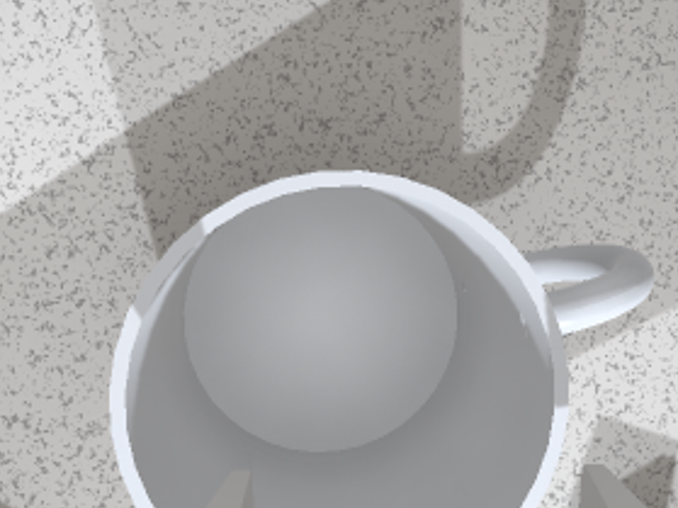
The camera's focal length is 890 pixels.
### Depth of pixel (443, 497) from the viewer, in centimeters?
21.6 centimeters

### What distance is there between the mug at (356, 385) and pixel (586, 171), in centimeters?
10.0 centimeters

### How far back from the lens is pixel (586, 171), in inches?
11.1 inches

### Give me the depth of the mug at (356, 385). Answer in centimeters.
28.0 centimeters

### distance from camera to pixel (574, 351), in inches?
11.3 inches

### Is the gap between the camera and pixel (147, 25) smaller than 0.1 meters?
No

